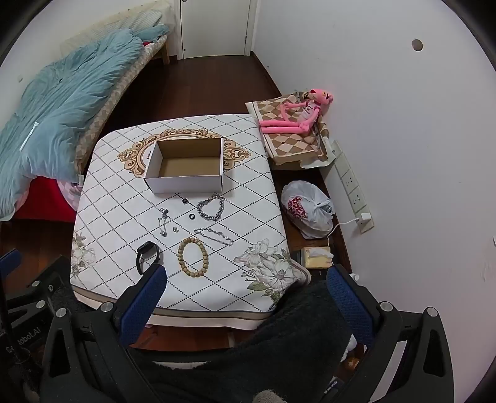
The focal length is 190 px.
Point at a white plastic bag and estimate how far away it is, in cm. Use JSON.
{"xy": [307, 206], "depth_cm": 77.4}
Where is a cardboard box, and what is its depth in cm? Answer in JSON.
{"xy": [183, 165], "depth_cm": 48.7}
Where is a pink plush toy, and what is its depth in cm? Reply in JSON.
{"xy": [319, 101], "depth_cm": 76.2}
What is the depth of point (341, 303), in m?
0.085
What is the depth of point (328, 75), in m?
0.699
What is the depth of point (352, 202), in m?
0.739
